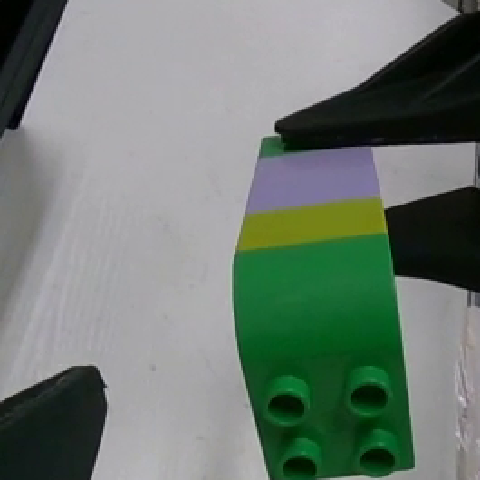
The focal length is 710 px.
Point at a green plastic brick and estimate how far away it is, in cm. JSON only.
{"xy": [316, 307], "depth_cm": 13.7}
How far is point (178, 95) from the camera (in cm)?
48.7
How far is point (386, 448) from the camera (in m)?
0.142
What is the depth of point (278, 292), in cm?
13.9
